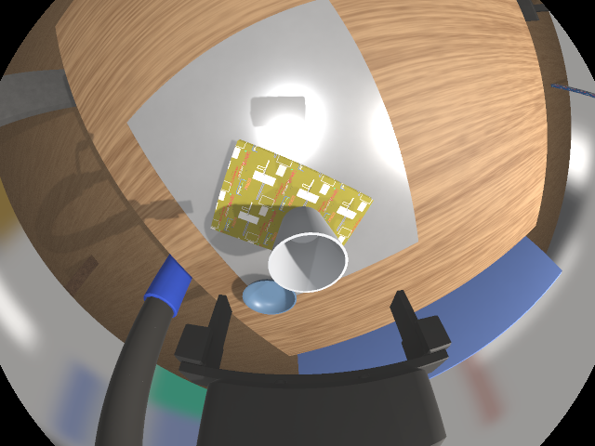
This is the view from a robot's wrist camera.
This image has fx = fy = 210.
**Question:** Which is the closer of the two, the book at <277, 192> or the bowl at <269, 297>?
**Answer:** book

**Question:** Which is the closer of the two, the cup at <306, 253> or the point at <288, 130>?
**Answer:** point at <288, 130>

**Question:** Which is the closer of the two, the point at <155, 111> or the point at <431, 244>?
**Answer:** point at <155, 111>

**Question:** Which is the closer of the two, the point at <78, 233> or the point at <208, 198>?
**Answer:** point at <208, 198>

